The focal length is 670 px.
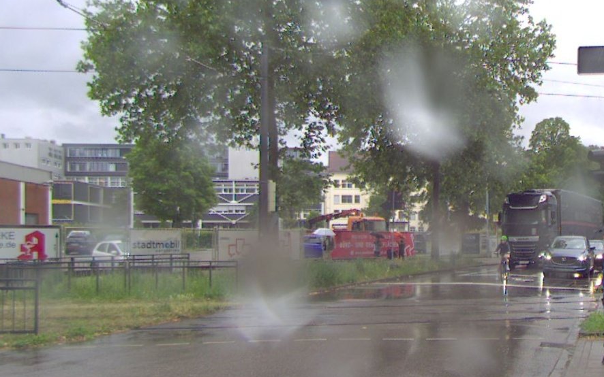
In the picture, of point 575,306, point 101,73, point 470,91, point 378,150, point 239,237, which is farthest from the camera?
point 378,150

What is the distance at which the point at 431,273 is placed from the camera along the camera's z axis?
108 feet

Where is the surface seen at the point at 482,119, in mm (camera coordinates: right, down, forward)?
(8459, -3138, 30724)

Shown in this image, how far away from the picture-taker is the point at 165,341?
15.0m

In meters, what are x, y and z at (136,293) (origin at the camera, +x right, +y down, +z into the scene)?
(-4.23, 2.65, 18.31)

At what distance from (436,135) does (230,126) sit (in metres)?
9.45

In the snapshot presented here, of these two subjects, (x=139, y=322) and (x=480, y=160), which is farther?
(x=480, y=160)

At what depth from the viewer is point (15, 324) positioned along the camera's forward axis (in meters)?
11.8

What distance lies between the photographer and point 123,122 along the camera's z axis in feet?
87.5

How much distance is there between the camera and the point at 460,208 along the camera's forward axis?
51.9m

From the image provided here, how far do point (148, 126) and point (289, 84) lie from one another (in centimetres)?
682

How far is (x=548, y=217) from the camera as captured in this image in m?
5.64

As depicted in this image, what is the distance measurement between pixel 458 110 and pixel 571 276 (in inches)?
971

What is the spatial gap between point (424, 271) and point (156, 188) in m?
32.5

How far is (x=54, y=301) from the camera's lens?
16782 millimetres

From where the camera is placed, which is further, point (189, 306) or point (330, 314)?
point (189, 306)

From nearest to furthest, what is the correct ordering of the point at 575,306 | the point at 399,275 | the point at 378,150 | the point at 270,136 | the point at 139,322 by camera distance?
the point at 575,306 → the point at 139,322 → the point at 270,136 → the point at 399,275 → the point at 378,150

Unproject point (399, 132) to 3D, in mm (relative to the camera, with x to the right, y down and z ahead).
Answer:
(5034, -2794, 34486)

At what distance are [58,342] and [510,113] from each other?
27.6m

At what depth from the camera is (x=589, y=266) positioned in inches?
216

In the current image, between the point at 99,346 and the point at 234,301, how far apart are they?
4.62 metres

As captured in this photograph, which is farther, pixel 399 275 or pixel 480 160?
pixel 480 160

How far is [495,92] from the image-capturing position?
2985 centimetres
